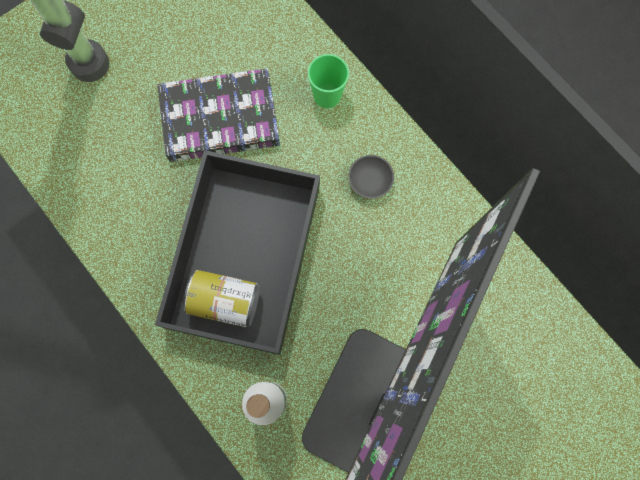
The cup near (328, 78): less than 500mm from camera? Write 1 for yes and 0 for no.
0
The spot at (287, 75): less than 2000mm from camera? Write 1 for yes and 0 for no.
1
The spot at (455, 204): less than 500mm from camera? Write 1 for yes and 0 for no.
0
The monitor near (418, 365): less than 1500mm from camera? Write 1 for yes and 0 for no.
1
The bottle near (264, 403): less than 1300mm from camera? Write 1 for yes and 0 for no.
1
